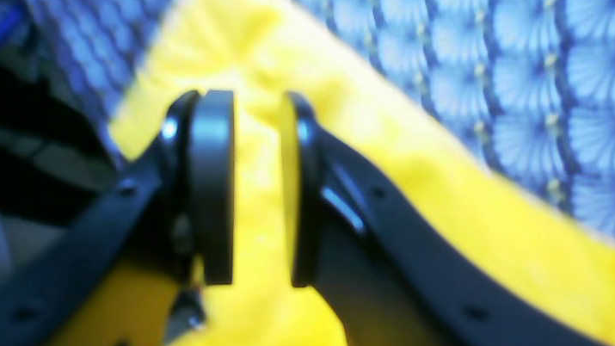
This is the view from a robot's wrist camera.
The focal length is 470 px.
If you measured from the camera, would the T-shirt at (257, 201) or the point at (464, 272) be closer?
point at (464, 272)
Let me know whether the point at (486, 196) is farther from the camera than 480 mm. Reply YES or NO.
NO
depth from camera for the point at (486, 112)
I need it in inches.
8.6
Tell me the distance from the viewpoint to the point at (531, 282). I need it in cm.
19.8
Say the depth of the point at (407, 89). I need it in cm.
23.7
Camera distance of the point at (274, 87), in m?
0.243
